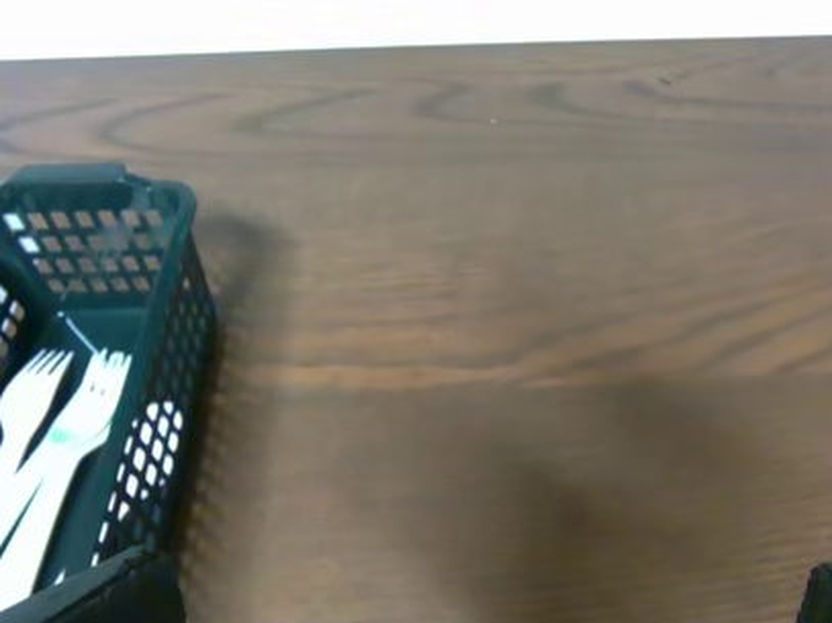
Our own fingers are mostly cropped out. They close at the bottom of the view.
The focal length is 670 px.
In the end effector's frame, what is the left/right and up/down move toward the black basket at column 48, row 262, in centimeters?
left by 24.2 cm, down by 2.8 cm
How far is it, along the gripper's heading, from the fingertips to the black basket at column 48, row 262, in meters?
0.279 m
